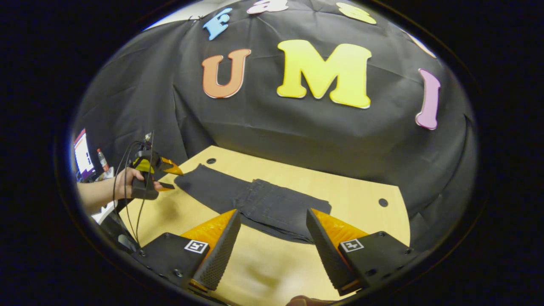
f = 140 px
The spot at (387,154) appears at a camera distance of 43 centimetres.
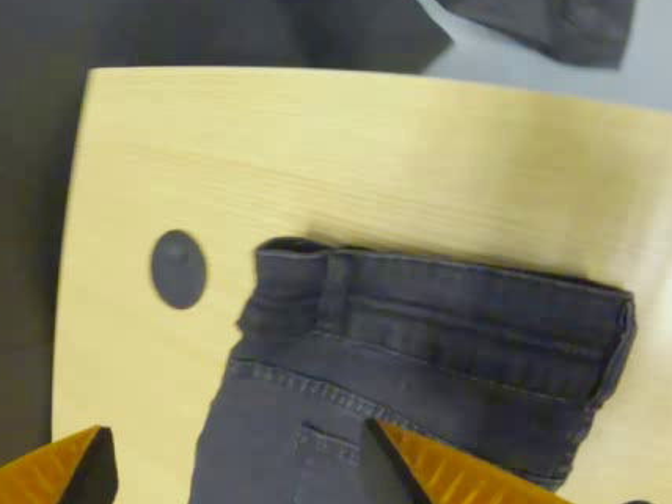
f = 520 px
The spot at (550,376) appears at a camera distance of 20 centimetres.
